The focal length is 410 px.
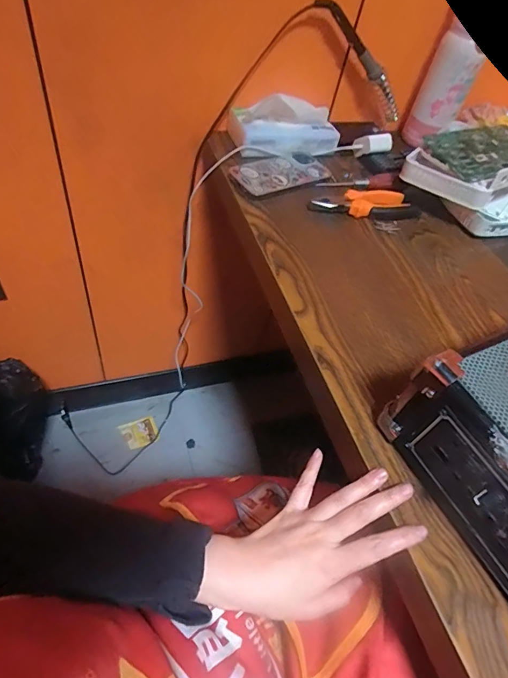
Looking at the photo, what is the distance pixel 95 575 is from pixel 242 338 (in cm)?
83.0

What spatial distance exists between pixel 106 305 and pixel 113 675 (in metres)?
0.790

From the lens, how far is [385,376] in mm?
402

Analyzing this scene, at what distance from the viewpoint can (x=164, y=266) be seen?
87.7 cm

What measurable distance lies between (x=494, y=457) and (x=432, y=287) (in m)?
0.270

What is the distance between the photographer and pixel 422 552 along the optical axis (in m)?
0.307

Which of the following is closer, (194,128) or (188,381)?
(194,128)

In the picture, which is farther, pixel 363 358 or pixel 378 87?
pixel 378 87

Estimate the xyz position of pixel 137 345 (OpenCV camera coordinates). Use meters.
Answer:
(-0.295, 0.017, 1.036)

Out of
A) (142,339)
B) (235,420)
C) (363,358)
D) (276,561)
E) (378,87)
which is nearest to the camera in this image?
(276,561)

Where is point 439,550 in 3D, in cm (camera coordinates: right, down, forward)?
(13.9, 15.8, 30.9)

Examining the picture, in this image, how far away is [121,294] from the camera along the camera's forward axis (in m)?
0.910

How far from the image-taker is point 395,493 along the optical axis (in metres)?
0.325

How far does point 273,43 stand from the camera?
0.549m

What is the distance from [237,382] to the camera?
119.0cm

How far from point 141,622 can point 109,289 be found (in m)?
0.713

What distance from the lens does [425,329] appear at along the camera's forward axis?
1.483ft

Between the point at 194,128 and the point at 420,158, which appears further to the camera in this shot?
the point at 194,128

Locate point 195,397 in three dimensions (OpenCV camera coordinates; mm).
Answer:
(-164, 166, 1158)

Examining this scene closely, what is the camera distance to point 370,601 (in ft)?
1.249

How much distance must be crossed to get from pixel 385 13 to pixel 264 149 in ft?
0.783

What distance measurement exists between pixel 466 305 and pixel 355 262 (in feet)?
0.445

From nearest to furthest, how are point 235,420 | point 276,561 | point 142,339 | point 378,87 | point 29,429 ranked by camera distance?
1. point 276,561
2. point 378,87
3. point 29,429
4. point 142,339
5. point 235,420
